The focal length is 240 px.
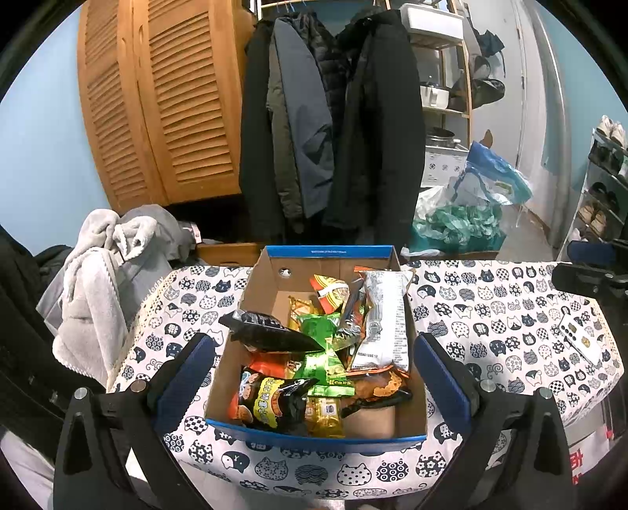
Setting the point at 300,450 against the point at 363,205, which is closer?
the point at 300,450

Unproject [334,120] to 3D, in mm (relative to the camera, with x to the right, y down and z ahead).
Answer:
(64, -415, 602)

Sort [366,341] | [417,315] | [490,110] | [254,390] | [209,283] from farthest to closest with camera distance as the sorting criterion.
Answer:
1. [490,110]
2. [209,283]
3. [417,315]
4. [366,341]
5. [254,390]

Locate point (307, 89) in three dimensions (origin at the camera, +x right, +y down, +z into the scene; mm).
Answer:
(-14, -462, 514)

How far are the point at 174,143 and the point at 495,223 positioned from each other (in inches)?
40.41

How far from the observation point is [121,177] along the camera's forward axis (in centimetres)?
70.8

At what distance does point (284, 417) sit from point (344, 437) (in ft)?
0.329

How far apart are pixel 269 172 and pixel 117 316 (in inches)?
20.28

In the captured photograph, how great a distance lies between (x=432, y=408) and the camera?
258mm

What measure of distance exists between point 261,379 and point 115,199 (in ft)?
3.492

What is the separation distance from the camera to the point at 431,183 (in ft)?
2.550

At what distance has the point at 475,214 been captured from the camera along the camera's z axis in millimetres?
551

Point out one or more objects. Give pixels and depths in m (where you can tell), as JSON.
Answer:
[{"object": "yellow packet", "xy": [324, 414], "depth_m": 0.260}, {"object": "table", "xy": [491, 314], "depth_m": 0.375}, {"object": "white packet", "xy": [383, 322], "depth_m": 0.260}, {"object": "black bag", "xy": [271, 334], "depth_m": 0.238}, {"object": "phone", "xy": [581, 339]}]

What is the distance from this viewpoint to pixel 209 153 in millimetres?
663

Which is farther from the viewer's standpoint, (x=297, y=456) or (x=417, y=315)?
(x=417, y=315)

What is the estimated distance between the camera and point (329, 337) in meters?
0.289

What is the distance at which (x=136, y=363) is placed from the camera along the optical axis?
34.1 cm

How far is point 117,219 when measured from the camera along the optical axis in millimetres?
451
